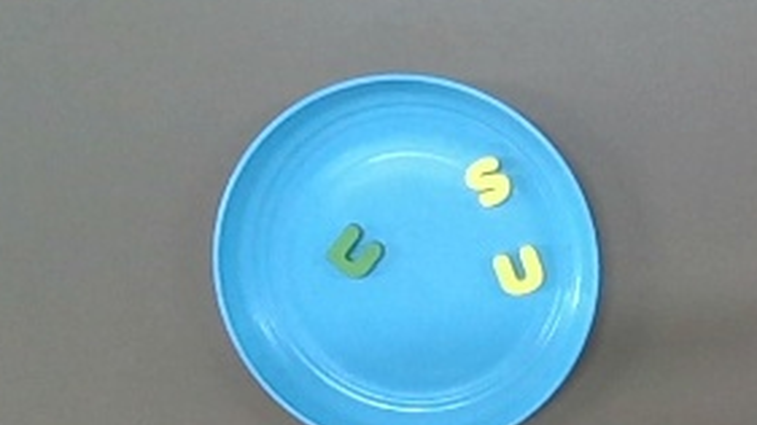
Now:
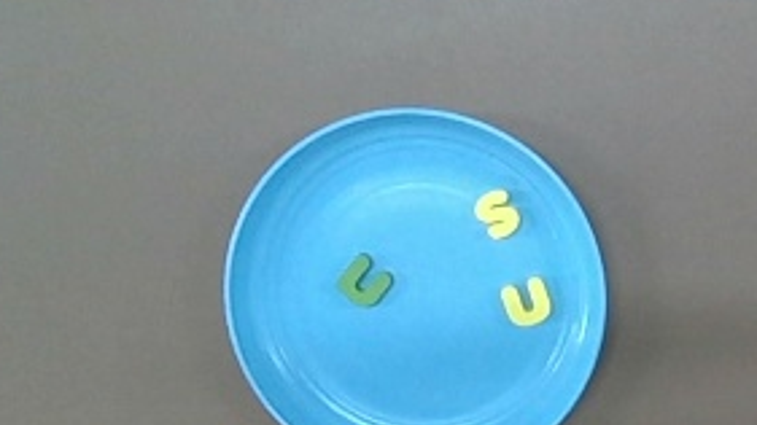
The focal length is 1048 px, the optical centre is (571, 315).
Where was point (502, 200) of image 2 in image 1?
[492, 167]
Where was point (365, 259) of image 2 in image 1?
[354, 229]
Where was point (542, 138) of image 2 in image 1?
[533, 104]
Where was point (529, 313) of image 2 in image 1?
[521, 282]
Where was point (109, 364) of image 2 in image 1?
[99, 339]
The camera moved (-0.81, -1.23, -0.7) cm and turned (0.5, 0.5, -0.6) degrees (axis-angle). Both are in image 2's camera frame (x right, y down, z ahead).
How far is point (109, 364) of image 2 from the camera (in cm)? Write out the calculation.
Same point in image 1: (99, 339)
Lens distortion: small
Without the rotation = (99, 339) rotated by (-0.5, -0.5, 0.6) degrees = (88, 343)
Disparity in x = 88 - 109 = -21 px
Pixels from centre = 88 - 571 = -483 px
Depth = (focal length * move right - pixels from centre * move ahead) / disparity = (1048 * (-0.81) - (-483) * (-0.7)) / (-21) = (-848.88 - 338.1) / (-21) = -1186.98 / (-21) = 56.5 cm
